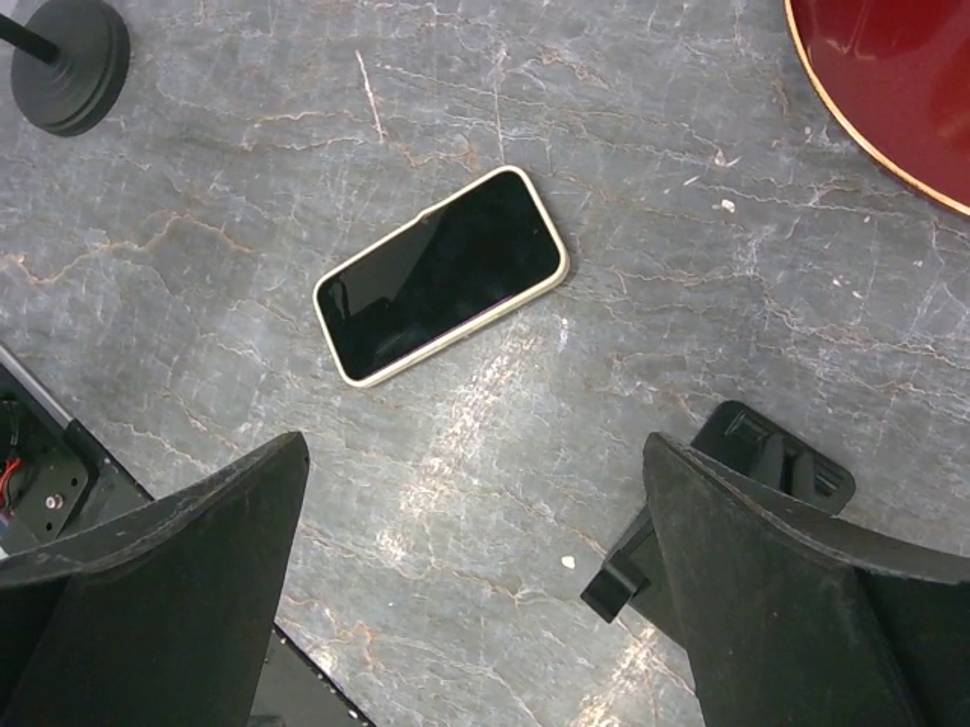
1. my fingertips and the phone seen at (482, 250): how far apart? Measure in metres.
about 0.202 metres
